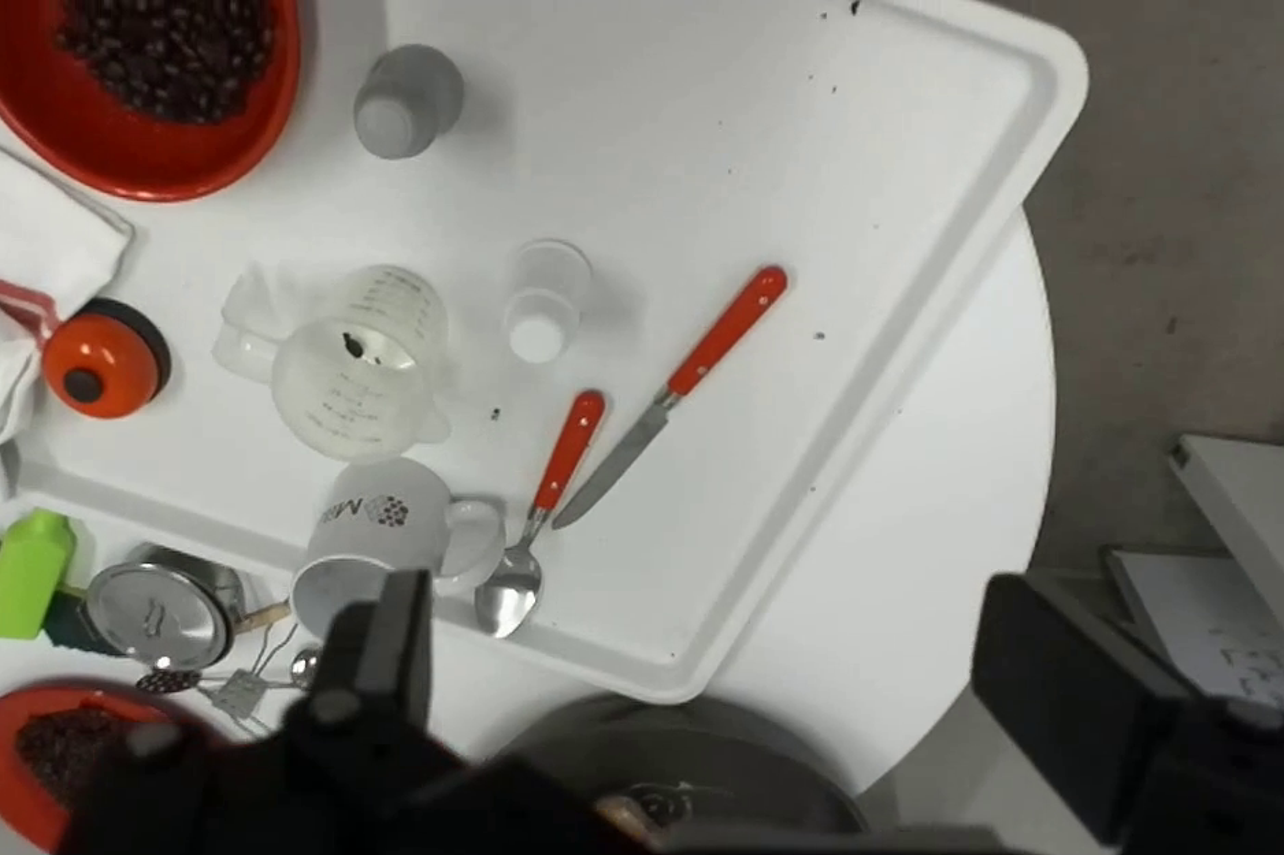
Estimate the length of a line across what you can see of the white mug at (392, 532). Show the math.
Real span: about 12.1 cm
Edges: (303, 564), (482, 502)
Span in pixels = sqrt((482 - 303)^2 + (564 - 502)^2) = 189 px
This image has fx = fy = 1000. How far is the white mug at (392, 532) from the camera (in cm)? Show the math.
Distance = focal length * real span / span in pixels = 1000 * 12.1 / 189 = 64.0 cm
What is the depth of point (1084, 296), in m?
1.313
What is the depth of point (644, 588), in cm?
67.0
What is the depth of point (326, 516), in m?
0.616
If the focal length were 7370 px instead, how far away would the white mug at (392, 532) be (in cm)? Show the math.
Distance = focal length * real span / span in pixels = 7370 * 12.1 / 189 = 471.8 cm
